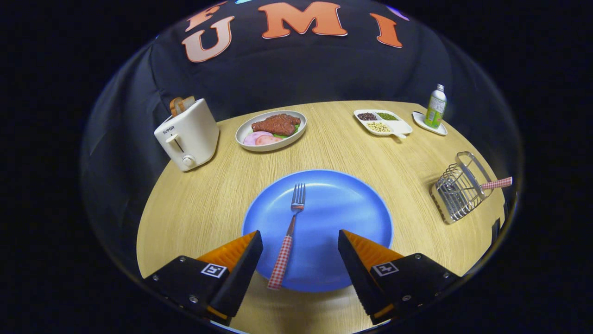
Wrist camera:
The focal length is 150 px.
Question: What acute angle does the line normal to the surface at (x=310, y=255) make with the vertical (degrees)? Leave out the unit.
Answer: 3

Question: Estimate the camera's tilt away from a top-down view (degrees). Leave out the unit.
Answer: 43

